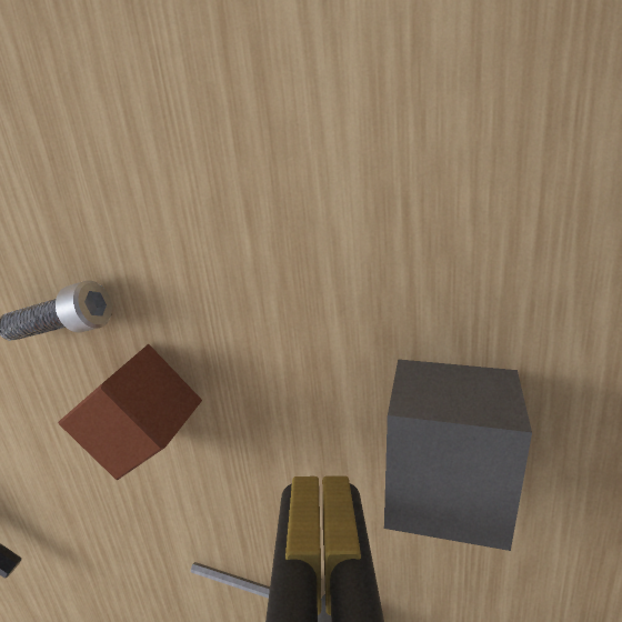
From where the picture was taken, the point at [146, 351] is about 16.1 cm away.
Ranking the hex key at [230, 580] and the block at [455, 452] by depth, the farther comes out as the hex key.
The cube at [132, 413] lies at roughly 14.4 cm from the camera.
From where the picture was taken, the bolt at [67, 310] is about 14.8 cm away.
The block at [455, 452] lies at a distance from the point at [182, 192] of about 10.1 cm.
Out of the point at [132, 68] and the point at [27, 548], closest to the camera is the point at [132, 68].
